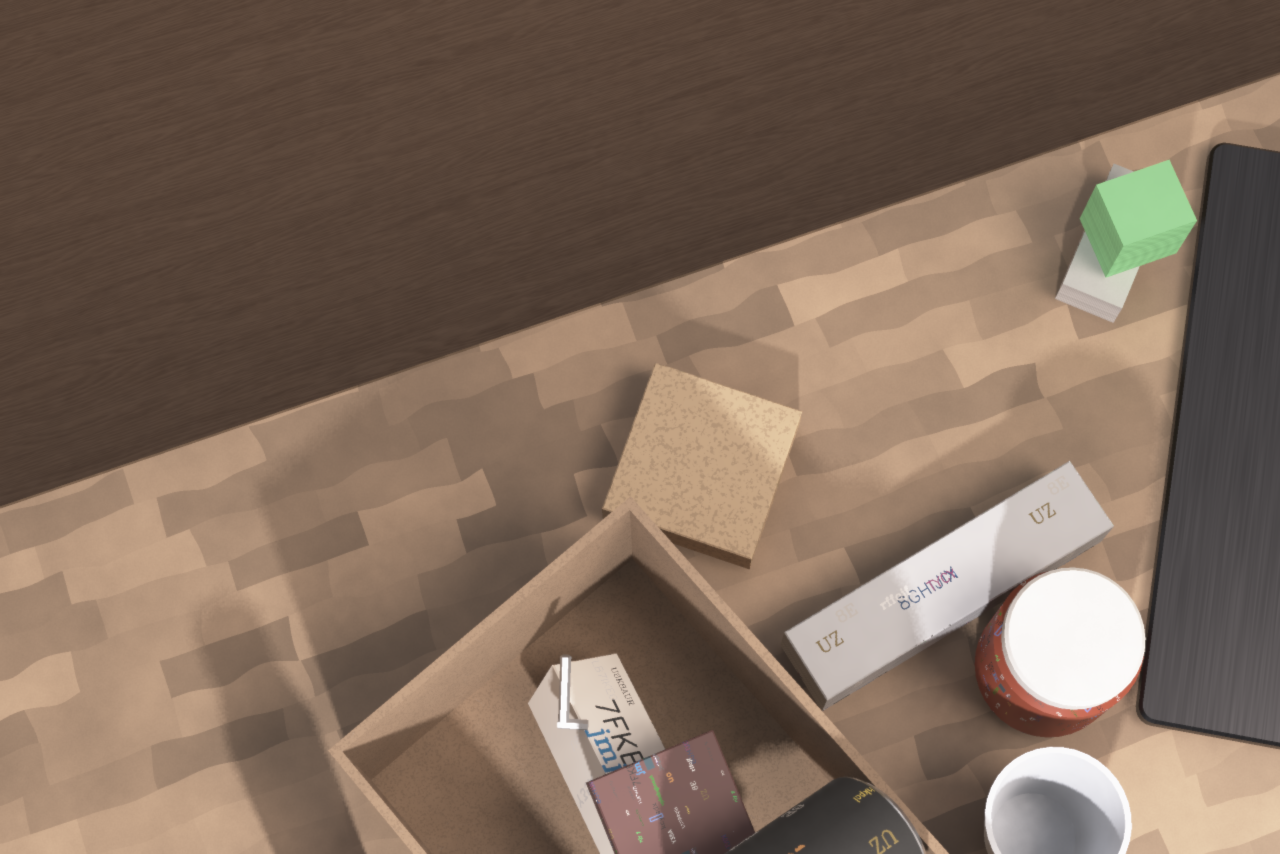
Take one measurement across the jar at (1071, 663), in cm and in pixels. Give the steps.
Actual size ≈ 7.6 cm
Edges: (1007, 599), (1113, 705)
Size in the image = √((1113 − 1007)² + (705 − 599)²) = 150 px
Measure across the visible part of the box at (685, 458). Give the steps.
Actual size ≈ 8.8 cm
Edges: (627, 439), (776, 490)
Size in the image = √((776 − 627)² + (490 − 439)²) = 157 px
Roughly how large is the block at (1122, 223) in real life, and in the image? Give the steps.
Actual size ≈ 6.2 cm
Edges: (1087, 236), (1187, 201)
Size in the image = √((1187 − 1087)² + (236 − 201)²) = 106 px
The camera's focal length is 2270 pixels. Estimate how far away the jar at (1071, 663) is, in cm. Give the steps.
Distance = focal length × actual size / size in the image = 2270 × 7.6 / 150 = 115.0 cm
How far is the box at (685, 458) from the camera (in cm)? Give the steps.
Distance = focal length × actual size / size in the image = 2270 × 8.8 / 157 = 127.2 cm
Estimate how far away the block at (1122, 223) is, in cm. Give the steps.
Distance = focal length × actual size / size in the image = 2270 × 6.2 / 106 = 132.8 cm
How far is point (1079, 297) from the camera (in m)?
1.31
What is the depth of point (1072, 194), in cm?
134.1
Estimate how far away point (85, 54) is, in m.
2.38
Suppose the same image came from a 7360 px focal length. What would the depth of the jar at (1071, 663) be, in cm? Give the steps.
Distance = focal length × actual size / size in the image = 7360 × 7.6 / 150 = 372.9 cm
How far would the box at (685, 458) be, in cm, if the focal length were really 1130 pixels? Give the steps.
Distance = focal length × actual size / size in the image = 1130 × 8.8 / 157 = 63.3 cm
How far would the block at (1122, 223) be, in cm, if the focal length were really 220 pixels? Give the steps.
Distance = focal length × actual size / size in the image = 220 × 6.2 / 106 = 12.9 cm
